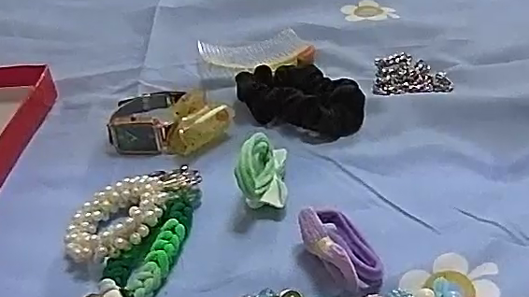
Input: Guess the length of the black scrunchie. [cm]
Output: 8.5 cm
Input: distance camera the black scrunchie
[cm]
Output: 35.4 cm
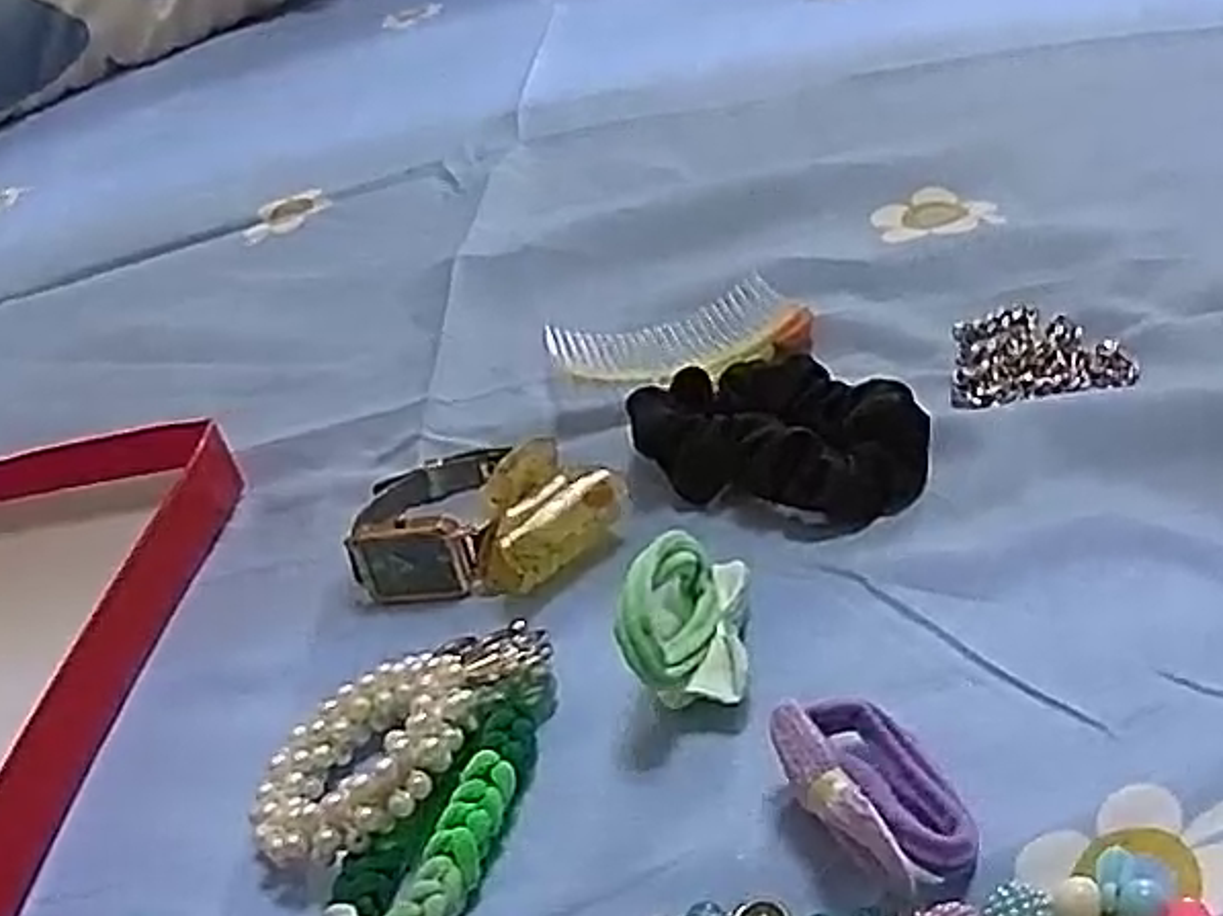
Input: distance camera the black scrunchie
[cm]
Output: 32.6 cm
